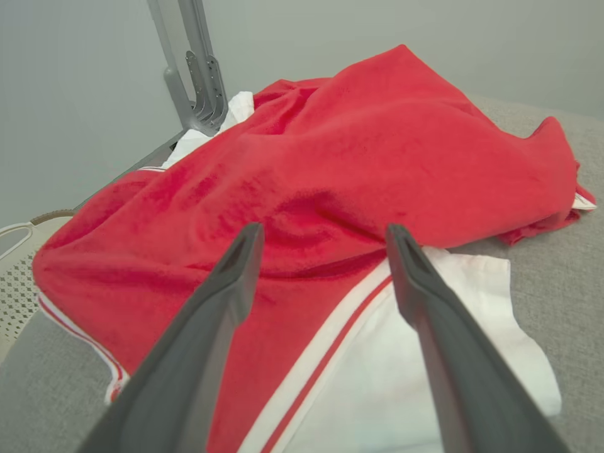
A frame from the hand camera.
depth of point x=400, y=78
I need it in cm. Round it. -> approximately 26 centimetres
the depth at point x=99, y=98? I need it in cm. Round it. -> approximately 66 centimetres
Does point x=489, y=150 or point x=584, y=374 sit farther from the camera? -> point x=489, y=150
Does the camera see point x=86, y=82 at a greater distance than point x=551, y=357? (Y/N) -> Y
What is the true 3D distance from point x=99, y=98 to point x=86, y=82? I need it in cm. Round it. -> approximately 4 centimetres
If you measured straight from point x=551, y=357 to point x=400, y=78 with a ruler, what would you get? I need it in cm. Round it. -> approximately 23 centimetres
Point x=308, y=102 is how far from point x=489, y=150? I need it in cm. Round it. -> approximately 13 centimetres
